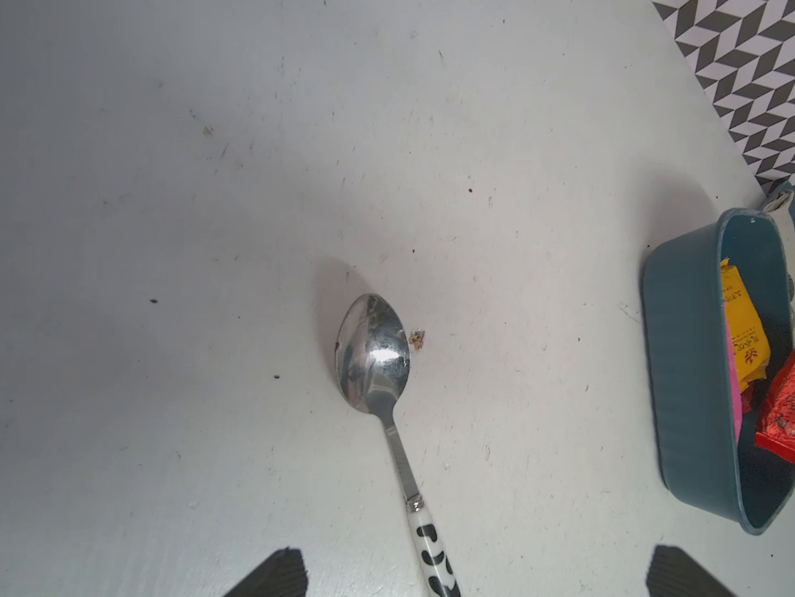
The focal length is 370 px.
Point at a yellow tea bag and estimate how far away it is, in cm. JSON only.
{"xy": [741, 314], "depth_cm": 34.2}
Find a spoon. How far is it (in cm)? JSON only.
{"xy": [371, 352], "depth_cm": 15.5}
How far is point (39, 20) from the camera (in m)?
0.12
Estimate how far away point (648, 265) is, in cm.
31.8
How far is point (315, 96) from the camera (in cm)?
16.6
